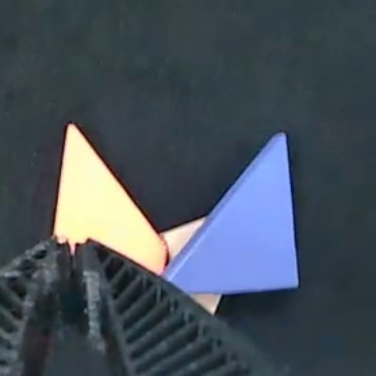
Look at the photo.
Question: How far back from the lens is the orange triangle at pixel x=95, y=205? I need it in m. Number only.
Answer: 0.190

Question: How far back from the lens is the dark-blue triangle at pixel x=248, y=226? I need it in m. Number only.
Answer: 0.192

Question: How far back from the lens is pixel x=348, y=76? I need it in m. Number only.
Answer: 0.224

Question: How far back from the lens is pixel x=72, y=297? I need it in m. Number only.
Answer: 0.127

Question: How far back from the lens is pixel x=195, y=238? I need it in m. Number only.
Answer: 0.191

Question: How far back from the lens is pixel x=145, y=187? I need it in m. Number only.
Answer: 0.199

